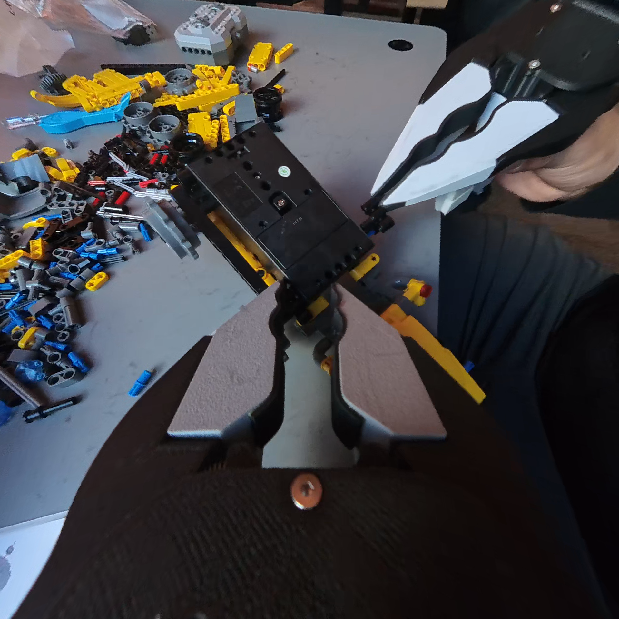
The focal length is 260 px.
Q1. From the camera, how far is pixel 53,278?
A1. 0.187 meters

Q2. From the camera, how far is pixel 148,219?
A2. 0.134 meters

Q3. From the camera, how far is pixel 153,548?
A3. 0.043 meters

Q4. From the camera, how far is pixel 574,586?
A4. 0.175 meters

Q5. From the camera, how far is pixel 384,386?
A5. 0.076 meters

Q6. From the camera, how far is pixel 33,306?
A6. 0.177 meters

